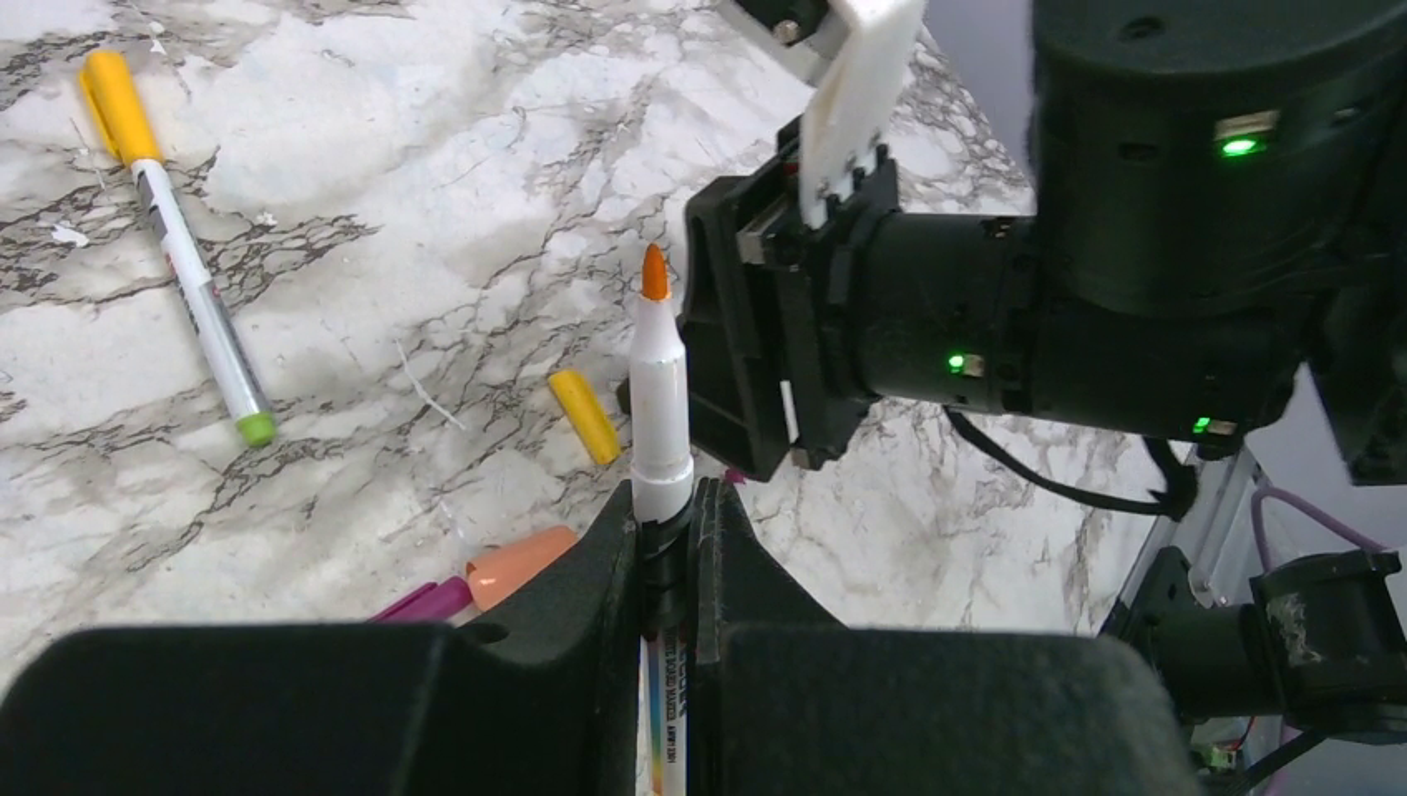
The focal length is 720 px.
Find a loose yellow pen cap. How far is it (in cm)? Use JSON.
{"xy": [583, 415], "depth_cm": 29.6}
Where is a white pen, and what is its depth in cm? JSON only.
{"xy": [659, 398], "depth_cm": 10.4}
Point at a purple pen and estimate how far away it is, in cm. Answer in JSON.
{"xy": [423, 601], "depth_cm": 23.3}
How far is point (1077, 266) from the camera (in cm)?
15.0
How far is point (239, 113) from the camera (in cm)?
26.8
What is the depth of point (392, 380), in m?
0.263
